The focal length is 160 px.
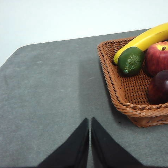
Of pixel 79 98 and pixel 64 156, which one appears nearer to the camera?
pixel 64 156

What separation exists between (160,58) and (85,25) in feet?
1.45

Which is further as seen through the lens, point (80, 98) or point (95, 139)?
point (80, 98)

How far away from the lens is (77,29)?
0.68 meters

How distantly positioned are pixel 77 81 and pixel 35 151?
0.20m

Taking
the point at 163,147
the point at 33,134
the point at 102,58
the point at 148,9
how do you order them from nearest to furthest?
the point at 163,147 → the point at 33,134 → the point at 102,58 → the point at 148,9

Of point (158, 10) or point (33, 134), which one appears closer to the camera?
point (33, 134)

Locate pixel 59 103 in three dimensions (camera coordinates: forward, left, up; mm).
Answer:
(333, 51, -41)

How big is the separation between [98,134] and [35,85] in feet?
1.11

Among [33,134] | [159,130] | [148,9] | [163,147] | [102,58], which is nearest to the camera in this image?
[163,147]

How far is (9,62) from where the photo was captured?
56.2 centimetres

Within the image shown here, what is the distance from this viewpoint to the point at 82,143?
0.287 ft

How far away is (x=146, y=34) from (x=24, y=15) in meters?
0.49

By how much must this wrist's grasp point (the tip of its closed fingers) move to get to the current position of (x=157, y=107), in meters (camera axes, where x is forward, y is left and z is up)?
(0.079, -0.088, -0.001)

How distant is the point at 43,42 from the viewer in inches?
27.99

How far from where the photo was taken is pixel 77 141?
87 mm

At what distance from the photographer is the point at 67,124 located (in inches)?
11.09

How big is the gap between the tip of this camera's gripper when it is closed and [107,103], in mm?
192

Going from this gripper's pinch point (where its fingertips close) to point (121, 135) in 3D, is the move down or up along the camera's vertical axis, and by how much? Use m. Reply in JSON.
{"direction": "down", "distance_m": 0.050}

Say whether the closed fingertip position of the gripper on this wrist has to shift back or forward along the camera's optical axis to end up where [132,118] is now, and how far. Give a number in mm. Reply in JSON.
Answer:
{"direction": "forward", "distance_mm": 116}

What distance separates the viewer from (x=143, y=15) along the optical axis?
66.2cm

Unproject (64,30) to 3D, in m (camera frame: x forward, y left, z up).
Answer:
(0.683, 0.083, 0.229)

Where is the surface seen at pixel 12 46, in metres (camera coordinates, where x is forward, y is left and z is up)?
(0.713, 0.315, 0.162)

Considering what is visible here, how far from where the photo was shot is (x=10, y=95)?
0.38 metres

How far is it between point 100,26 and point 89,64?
284 millimetres

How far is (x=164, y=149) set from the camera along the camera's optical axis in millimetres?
217

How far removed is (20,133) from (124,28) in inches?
23.53
